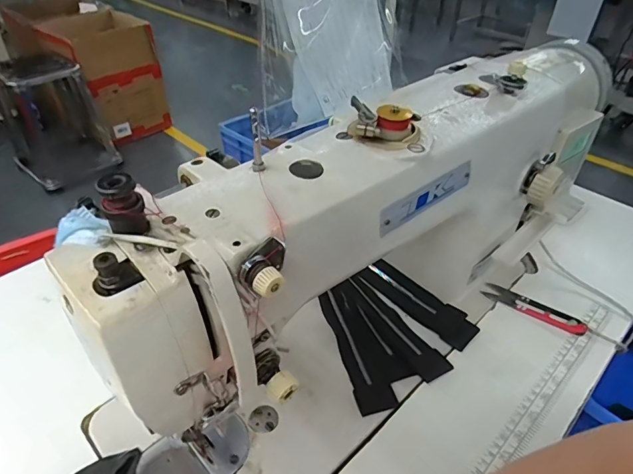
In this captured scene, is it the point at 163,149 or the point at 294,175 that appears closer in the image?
the point at 294,175

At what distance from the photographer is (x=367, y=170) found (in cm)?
27.8

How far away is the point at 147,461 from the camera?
0.346m

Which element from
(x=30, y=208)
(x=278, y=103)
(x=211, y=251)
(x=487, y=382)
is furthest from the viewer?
(x=30, y=208)

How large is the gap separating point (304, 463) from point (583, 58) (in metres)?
0.515

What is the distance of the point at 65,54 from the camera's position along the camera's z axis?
7.319 ft

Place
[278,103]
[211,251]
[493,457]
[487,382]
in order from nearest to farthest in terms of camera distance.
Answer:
[211,251], [493,457], [487,382], [278,103]

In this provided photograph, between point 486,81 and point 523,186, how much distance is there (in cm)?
11.6

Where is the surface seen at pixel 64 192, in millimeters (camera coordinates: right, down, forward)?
(-1180, -207, 2065)

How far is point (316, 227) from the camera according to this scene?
0.249 m

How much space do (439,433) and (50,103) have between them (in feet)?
8.982

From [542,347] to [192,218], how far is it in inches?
14.89

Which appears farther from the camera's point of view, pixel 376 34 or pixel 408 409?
pixel 376 34

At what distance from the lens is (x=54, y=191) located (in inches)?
81.00

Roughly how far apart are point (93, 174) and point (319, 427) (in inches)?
87.23

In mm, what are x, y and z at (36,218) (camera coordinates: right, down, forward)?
(-1212, -82, 1904)

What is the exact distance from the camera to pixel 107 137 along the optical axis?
7.134 feet

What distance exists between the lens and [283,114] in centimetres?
65.8

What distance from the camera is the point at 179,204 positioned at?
24.5 centimetres

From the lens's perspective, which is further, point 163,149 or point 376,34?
point 163,149

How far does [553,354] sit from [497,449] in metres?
0.126

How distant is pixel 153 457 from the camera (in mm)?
348

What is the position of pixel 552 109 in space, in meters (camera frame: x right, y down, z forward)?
(0.229, -0.123, 0.426)
